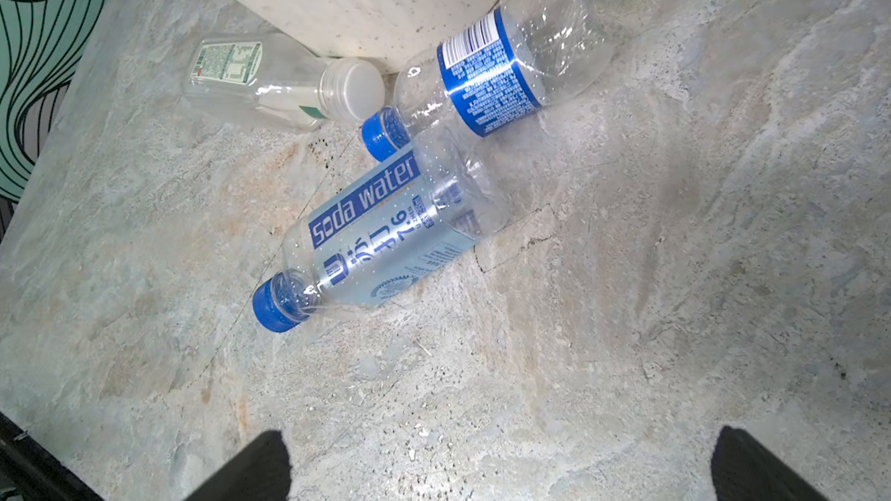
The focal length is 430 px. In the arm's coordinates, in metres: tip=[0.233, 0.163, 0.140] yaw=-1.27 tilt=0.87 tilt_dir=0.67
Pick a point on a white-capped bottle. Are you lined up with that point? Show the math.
White-capped bottle: at (267, 82)
Going straight down, the gripper lands at: (601, 404)
Error right in the image: about -0.197 m
Error up in the image: about 0.187 m
Image right, in the arm's axes = (cos(yaw), sin(yaw)) = (cos(-1.27), sin(-1.27)) = (0.296, -0.955)
Image up, in the arm's axes = (-sin(yaw), cos(yaw)) = (0.955, 0.296)
Move = error right * image right + error up * image up = -0.197 * (0.296, -0.955) + 0.187 * (0.955, 0.296) = (0.120, 0.243) m
Target = tip + move = (0.233, 0.163) + (0.120, 0.243) = (0.353, 0.406) m
Length of the move = sqrt(0.120^2 + 0.243^2) = 0.271 m
Lined up (within 0.02 m)? 0.271 >= 0.02, so no
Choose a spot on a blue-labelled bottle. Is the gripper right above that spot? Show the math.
Blue-labelled bottle: at (499, 77)
Going straight down, the gripper lands at: (601, 404)
Error right in the image: about -0.032 m
Error up in the image: about 0.151 m
Image right, in the arm's axes = (cos(yaw), sin(yaw)) = (cos(-1.27), sin(-1.27)) = (0.296, -0.955)
Image up, in the arm's axes = (-sin(yaw), cos(yaw)) = (0.955, 0.296)
Move = error right * image right + error up * image up = -0.032 * (0.296, -0.955) + 0.151 * (0.955, 0.296) = (0.135, 0.075) m
Target = tip + move = (0.233, 0.163) + (0.135, 0.075) = (0.368, 0.238) m
Length of the move = sqrt(0.135^2 + 0.075^2) = 0.154 m
Lined up (within 0.02 m)? 0.154 >= 0.02, so no
